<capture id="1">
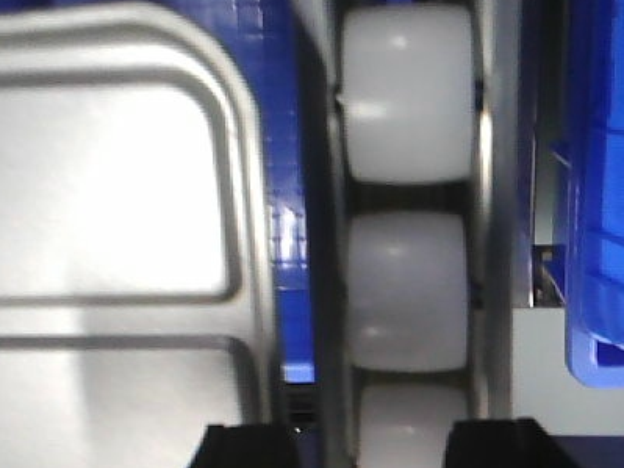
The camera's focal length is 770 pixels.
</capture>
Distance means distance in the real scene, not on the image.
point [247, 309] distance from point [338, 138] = 38 millimetres.
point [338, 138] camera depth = 143 millimetres.
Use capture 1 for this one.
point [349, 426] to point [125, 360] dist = 49 millimetres.
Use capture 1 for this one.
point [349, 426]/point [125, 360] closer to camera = Point [125, 360].
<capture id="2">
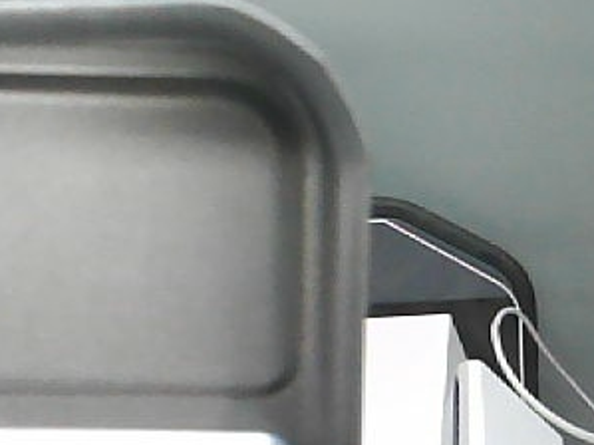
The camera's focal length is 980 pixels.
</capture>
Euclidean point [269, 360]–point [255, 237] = 16 millimetres.
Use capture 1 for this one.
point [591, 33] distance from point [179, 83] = 393 millimetres.
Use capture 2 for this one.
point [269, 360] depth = 125 millimetres.
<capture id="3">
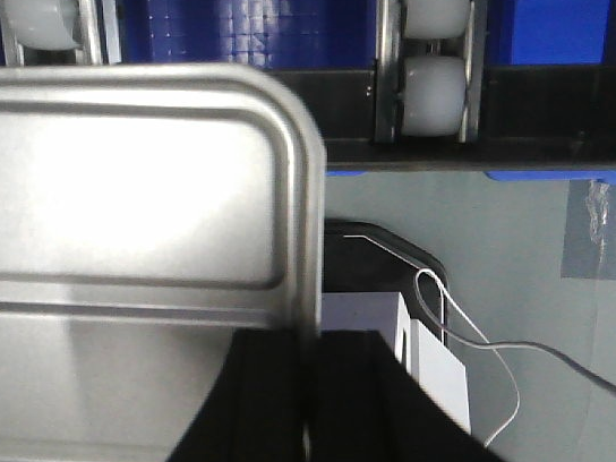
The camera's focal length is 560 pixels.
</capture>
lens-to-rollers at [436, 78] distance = 209 millimetres.
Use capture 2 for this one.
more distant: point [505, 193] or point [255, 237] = Point [505, 193].
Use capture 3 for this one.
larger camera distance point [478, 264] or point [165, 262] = Point [478, 264].
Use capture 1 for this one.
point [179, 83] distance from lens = 126 millimetres.
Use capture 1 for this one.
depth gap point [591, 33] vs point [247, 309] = 332 millimetres.
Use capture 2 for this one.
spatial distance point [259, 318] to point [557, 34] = 865 millimetres.
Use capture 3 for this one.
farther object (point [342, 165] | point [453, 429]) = Point [342, 165].
